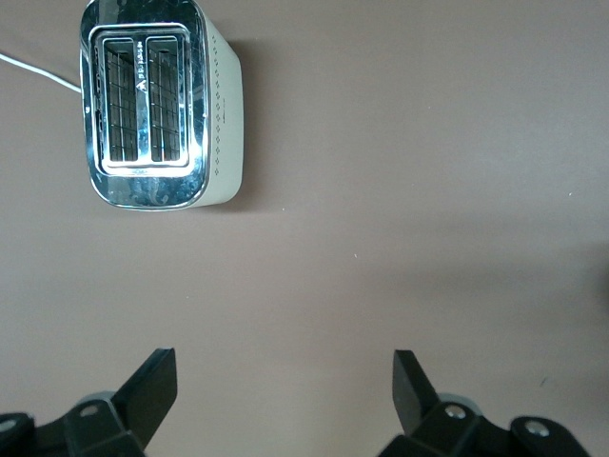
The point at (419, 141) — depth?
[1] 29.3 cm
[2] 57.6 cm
[2] 57.6 cm
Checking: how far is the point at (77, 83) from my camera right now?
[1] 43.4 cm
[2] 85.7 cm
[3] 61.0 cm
[3] 61.0 cm
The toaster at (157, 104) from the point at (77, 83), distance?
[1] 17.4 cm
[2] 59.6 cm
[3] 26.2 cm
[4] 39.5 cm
[3] 26.2 cm
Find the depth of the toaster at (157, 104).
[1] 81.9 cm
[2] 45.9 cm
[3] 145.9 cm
[2] 45.9 cm
